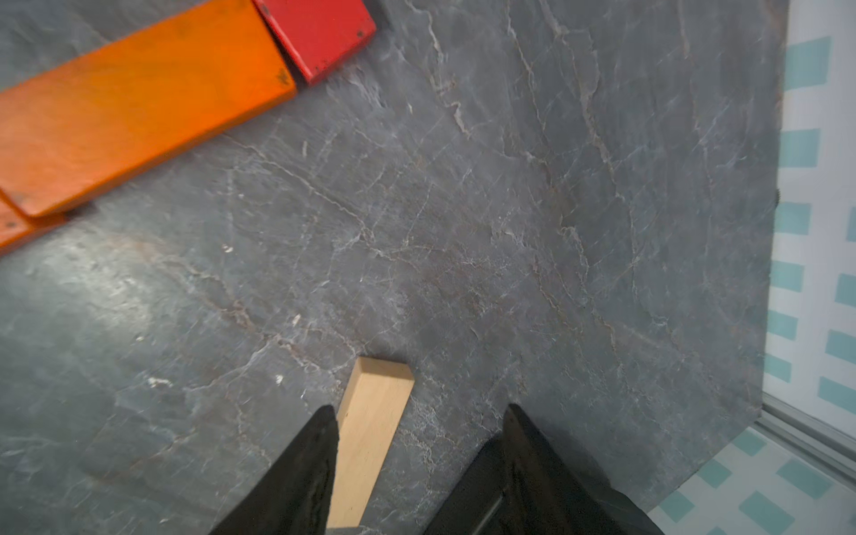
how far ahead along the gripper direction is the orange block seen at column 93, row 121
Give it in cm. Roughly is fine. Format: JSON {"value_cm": 4}
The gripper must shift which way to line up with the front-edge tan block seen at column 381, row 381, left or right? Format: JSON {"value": "left"}
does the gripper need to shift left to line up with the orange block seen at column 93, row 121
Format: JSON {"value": true}
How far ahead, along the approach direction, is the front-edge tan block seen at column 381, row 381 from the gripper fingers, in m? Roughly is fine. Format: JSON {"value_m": 0.05}
